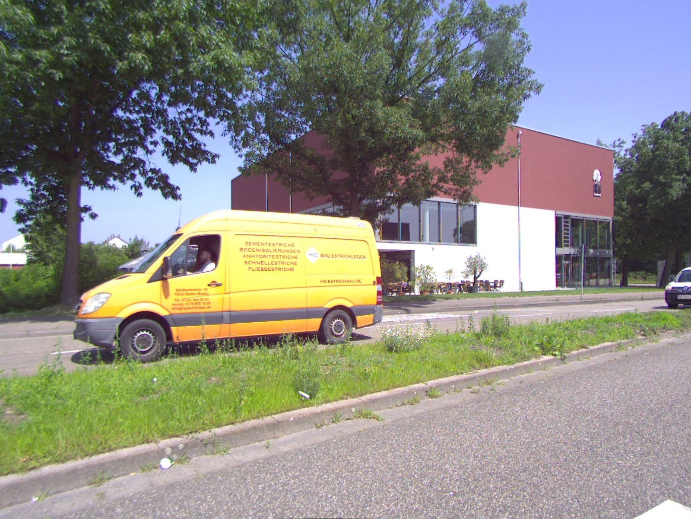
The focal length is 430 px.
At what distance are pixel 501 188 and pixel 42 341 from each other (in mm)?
36336

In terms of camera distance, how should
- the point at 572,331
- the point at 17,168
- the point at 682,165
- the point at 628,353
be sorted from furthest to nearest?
the point at 682,165 → the point at 17,168 → the point at 572,331 → the point at 628,353

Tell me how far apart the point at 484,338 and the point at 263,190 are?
44534 mm

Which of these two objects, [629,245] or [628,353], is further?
[629,245]

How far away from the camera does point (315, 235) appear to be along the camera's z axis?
8.58 metres

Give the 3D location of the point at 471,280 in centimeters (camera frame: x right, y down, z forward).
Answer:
(894, 141, 3062)

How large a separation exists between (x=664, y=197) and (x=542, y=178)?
9421mm

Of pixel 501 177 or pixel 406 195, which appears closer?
pixel 406 195

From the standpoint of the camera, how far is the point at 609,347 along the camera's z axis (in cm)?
778

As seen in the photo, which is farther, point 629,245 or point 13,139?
point 629,245

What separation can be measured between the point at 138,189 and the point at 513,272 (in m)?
33.1

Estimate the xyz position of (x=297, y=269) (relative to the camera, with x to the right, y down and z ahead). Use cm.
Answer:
(-94, 19, 824)

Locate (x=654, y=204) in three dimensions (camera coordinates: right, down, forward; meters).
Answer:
(26.89, -4.55, 38.21)

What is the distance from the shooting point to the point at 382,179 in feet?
63.3

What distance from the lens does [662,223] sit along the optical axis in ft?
129

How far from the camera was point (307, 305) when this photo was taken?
8.30 m

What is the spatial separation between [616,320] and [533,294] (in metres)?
16.5

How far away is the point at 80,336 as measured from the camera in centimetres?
973

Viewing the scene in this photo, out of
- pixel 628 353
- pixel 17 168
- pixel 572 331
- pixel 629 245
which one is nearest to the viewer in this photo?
pixel 628 353

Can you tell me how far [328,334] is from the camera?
9.62 metres

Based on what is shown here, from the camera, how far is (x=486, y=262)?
3701 centimetres

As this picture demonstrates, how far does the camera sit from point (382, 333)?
643 centimetres

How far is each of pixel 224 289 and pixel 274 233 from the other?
140 cm
